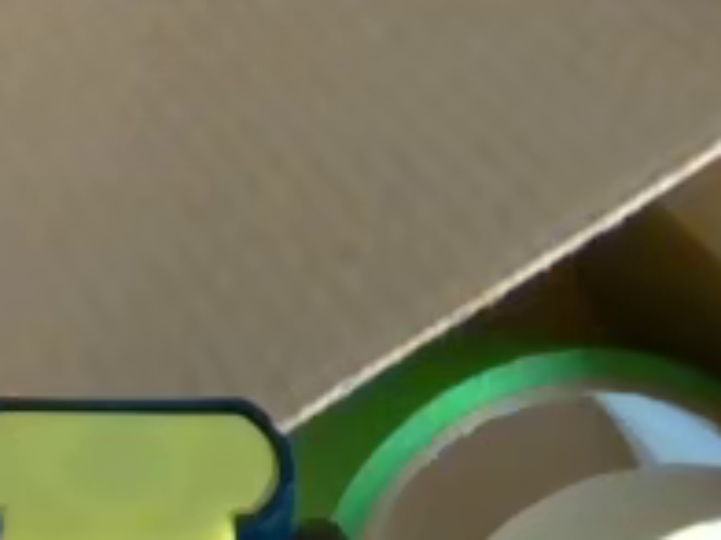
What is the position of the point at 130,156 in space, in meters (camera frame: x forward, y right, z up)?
(0.142, -0.028, 0.014)

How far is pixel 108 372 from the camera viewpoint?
12.8cm

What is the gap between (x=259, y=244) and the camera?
0.438ft

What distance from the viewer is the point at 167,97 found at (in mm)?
146

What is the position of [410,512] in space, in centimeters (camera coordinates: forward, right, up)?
(17.9, 0.6, -3.5)

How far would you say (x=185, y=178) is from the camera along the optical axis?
0.457ft

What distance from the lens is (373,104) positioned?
0.464 ft

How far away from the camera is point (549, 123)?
0.138 metres

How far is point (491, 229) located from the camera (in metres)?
0.131

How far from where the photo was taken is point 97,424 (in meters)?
0.081

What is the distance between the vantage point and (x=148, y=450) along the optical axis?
0.080 m

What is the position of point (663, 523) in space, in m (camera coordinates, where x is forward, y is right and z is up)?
(0.160, 0.036, -0.031)
